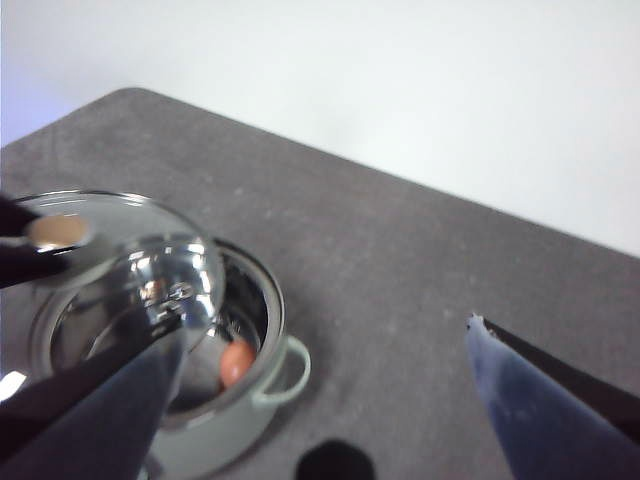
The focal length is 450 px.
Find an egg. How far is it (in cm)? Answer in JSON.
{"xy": [237, 362], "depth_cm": 46.2}
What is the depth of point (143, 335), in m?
0.110
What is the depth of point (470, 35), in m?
0.664
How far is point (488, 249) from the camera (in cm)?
74.6
